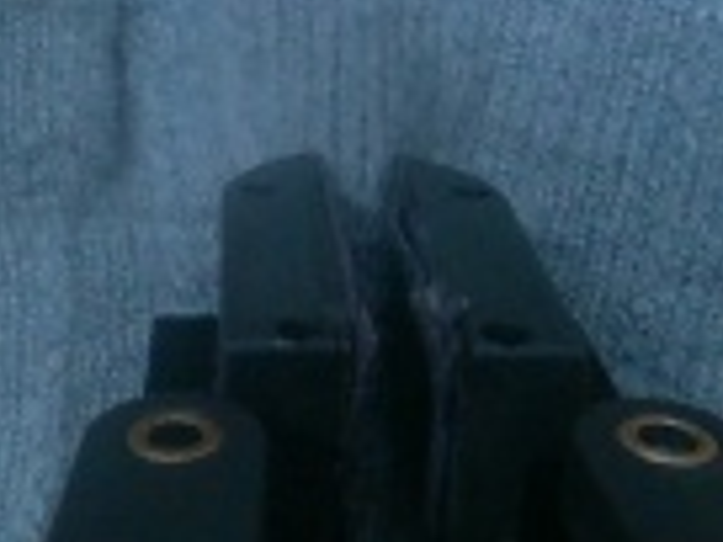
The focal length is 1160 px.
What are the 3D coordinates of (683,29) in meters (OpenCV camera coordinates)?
(0.031, -0.024, 0.116)

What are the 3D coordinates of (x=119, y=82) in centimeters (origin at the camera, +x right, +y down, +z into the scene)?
(-2.5, -1.9, 11.5)

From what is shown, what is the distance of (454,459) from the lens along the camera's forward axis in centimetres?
7.7

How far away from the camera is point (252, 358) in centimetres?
7.5

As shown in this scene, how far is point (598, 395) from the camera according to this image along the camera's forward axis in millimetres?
78

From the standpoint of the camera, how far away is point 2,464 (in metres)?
0.126

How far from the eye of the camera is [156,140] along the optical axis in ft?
0.383

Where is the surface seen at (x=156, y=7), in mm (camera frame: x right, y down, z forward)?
(-21, -27, 114)

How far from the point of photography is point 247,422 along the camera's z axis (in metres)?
0.071

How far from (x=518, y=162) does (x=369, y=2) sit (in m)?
0.022

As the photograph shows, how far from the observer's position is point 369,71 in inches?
4.51

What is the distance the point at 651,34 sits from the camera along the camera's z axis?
11.6 centimetres

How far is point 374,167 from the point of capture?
114mm
